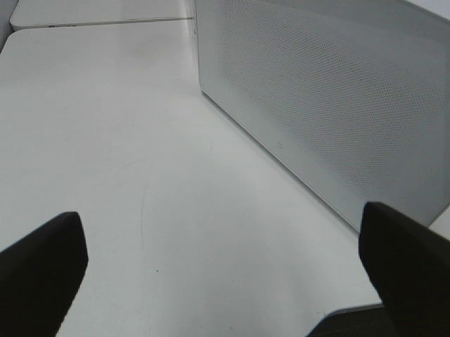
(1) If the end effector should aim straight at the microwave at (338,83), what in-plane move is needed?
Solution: Right by 104 mm and up by 21 mm.
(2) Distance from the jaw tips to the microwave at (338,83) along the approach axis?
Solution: 206 mm.
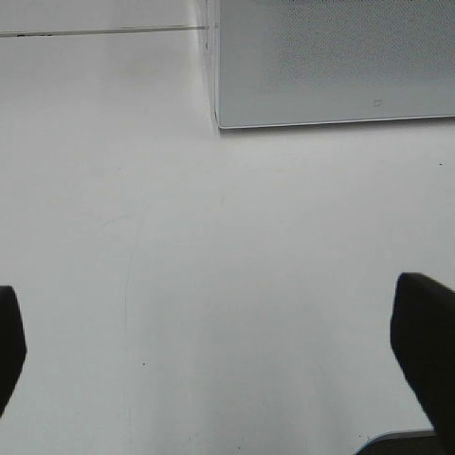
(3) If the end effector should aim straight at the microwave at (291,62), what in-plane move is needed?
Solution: Right by 88 mm and up by 41 mm.
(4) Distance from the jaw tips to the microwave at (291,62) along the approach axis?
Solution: 388 mm.
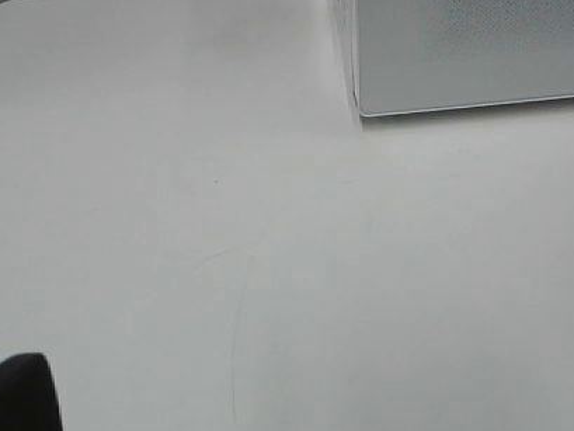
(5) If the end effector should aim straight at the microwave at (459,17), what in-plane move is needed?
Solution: Right by 90 mm and up by 44 mm.
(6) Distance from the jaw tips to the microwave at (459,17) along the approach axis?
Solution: 388 mm.
